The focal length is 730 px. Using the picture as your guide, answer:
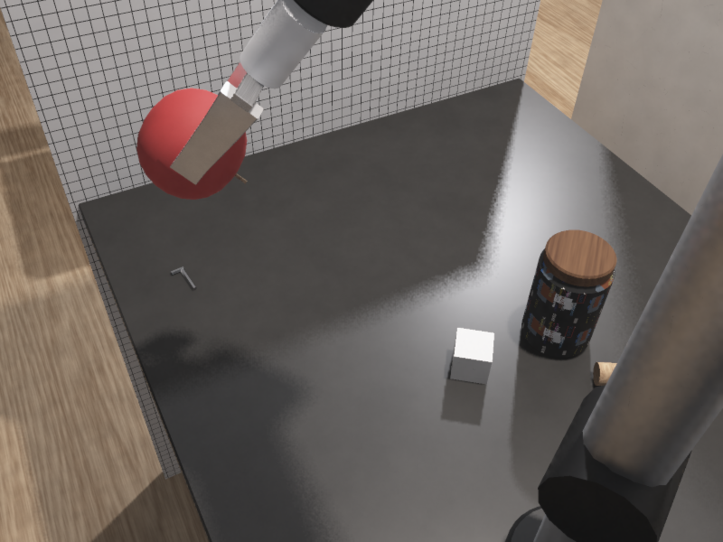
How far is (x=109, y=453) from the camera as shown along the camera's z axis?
1.507 m

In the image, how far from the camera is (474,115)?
1.118 meters

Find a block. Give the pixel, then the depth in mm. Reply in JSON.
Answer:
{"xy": [472, 356], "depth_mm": 744}

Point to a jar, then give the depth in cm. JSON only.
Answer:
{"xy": [568, 293], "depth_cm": 71.7}

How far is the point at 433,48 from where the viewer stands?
3.507ft

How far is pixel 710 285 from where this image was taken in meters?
0.333

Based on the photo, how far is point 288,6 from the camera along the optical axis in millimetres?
415

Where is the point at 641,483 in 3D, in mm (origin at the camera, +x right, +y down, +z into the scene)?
(172, 131, 448)

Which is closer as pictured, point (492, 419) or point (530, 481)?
point (530, 481)

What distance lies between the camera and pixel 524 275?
87.9 centimetres

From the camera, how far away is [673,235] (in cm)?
93.5

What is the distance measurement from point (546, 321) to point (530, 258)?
0.158m

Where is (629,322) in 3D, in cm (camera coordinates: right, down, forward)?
(30.5, 5.8, 83.1)

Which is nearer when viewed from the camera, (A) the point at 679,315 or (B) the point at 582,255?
(A) the point at 679,315

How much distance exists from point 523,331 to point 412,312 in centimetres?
12.6

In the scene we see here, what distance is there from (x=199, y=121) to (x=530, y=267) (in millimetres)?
514

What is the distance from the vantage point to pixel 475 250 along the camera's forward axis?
0.908 m

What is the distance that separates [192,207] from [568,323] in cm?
49.9

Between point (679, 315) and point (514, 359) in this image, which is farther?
point (514, 359)
